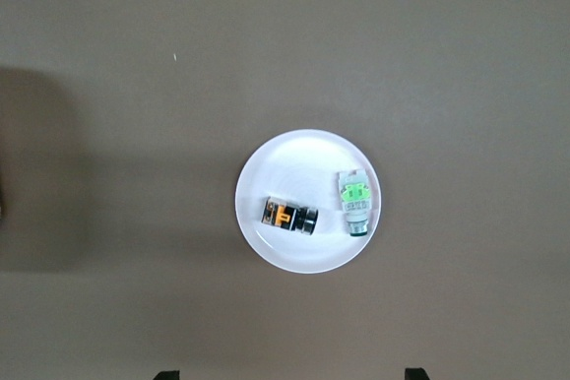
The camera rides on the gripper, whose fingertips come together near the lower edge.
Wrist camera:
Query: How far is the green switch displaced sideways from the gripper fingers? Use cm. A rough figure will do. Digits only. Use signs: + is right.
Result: 6
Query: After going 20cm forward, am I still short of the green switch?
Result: yes
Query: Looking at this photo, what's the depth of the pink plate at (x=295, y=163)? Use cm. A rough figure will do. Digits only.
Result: 48
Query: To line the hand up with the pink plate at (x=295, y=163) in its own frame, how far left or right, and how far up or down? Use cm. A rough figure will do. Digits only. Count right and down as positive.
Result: (-1, -12)
